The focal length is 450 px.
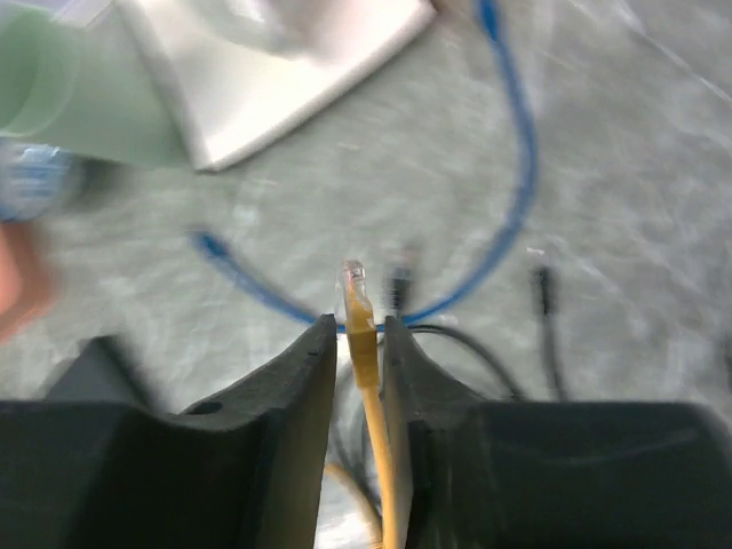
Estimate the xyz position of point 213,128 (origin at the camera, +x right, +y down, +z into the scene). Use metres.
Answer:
(-0.132, -0.117, 0.364)

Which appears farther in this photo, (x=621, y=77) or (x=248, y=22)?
(x=248, y=22)

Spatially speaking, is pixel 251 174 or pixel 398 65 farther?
pixel 251 174

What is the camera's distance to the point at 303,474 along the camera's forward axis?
102mm

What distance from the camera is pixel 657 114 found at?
287 millimetres

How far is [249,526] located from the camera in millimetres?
69

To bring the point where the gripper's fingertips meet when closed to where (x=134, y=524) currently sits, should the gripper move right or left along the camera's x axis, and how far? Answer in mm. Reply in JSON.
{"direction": "left", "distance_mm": 16}

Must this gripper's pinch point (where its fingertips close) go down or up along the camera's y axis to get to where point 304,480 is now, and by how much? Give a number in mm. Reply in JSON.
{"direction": "down", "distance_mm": 29}

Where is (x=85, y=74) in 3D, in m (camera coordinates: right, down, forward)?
(-0.188, -0.128, 0.289)

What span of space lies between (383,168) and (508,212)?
97 mm

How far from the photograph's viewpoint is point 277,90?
354 millimetres

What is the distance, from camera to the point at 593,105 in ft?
0.978

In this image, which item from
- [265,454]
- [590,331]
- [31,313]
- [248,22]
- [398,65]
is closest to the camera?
[265,454]

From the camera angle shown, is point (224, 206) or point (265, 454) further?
point (224, 206)

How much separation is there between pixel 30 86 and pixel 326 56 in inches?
8.46

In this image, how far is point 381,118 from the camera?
0.342 metres

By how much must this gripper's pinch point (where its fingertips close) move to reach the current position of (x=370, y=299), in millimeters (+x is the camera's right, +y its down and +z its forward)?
(1, 2, 187)

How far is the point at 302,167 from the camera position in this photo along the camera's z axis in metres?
0.360

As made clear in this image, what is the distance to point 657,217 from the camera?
0.930ft

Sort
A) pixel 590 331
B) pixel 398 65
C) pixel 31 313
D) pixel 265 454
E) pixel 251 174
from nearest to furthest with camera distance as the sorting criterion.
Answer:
pixel 265 454
pixel 590 331
pixel 398 65
pixel 251 174
pixel 31 313

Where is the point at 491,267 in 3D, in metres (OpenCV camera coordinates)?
(0.080, -0.003, 0.312)

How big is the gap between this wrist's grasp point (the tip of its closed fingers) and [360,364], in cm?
1.2

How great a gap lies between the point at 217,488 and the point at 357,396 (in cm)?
28.9

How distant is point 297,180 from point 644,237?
25.1cm

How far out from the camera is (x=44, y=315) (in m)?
0.436

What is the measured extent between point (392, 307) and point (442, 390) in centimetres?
24.5

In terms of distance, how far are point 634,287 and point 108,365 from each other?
1.342 ft
